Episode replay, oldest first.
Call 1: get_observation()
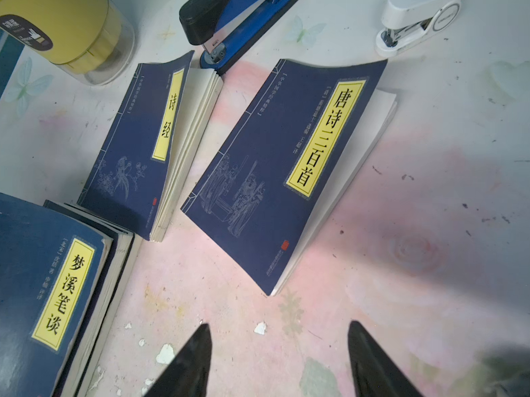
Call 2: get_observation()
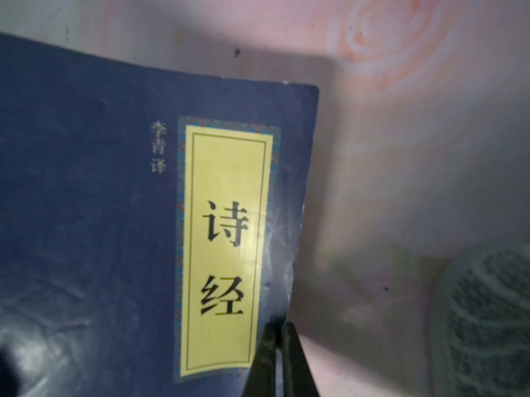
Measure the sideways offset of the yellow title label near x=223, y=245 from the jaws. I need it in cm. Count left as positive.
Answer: +1.7
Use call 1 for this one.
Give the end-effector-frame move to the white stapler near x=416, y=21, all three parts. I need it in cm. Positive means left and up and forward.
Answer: (-12.4, +12.9, +17.7)
